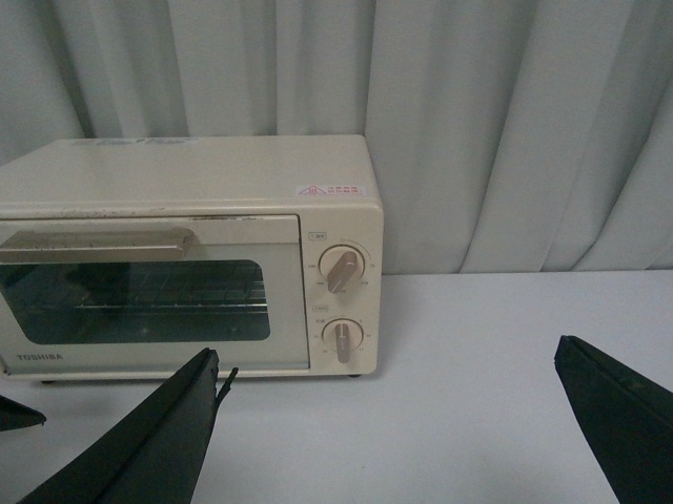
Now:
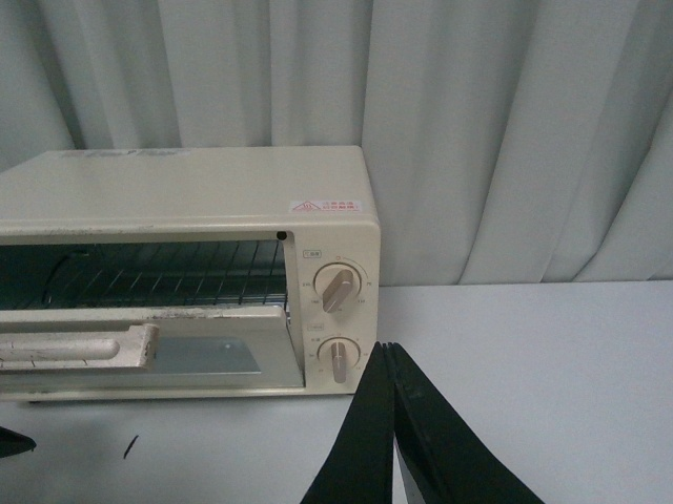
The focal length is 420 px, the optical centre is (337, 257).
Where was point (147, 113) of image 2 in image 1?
[155, 103]
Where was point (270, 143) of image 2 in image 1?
[276, 132]
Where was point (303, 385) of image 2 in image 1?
[307, 366]
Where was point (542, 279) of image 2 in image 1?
[541, 268]
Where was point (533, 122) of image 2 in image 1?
[533, 111]
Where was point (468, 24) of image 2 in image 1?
[469, 15]
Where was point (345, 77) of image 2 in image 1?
[349, 67]
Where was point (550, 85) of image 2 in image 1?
[550, 75]
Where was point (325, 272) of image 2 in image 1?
[330, 254]
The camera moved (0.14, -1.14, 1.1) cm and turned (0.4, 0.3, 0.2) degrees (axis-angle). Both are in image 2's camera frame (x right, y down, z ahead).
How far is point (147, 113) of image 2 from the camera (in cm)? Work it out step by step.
In image 1: (155, 103)
Lens distortion: small
With the camera's turn undone = (155, 103) rotated by (-0.4, -0.3, -0.2) degrees = (152, 107)
Disparity in y = 107 - 113 = -6 px, too small to triangulate
Estimated depth ≈ 45.2 cm
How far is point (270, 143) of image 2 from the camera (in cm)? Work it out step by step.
In image 1: (276, 132)
Lens distortion: small
With the camera's turn undone = (276, 132) rotated by (-0.4, -0.3, -0.2) degrees = (273, 135)
Disparity in y = 135 - 143 = -8 px, too small to triangulate
Estimated depth ≈ 47.3 cm
